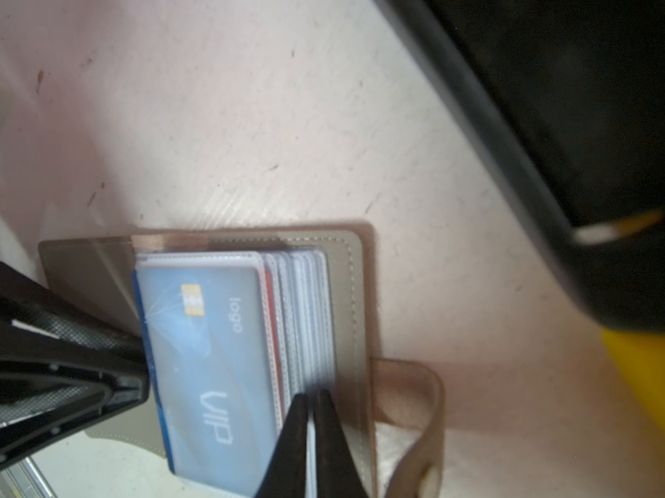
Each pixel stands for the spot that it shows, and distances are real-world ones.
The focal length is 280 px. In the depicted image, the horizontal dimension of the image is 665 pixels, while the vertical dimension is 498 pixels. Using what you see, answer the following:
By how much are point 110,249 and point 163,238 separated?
0.033m

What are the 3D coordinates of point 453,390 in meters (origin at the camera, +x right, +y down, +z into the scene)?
(0.037, 0.041, 0.088)

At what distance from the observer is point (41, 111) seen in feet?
0.388

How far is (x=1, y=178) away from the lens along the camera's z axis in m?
0.139

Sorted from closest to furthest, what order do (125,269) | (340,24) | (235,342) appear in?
(340,24) → (235,342) → (125,269)

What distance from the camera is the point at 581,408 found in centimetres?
7.9

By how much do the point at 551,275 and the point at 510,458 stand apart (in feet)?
0.176

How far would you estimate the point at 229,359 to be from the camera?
101 mm

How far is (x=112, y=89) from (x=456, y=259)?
13.7 cm

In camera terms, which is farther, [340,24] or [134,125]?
[134,125]

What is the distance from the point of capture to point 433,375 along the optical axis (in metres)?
0.088

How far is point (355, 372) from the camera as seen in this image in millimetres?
93

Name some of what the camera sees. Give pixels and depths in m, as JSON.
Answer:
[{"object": "red card", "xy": [272, 302], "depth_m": 0.092}, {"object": "blue card", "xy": [208, 345], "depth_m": 0.102}]

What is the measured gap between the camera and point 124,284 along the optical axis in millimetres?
121

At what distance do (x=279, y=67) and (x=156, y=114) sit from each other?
5.2 cm

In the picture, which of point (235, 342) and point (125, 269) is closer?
point (235, 342)

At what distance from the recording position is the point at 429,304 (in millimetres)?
85

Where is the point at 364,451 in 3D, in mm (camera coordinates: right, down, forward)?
(11, 66, 98)
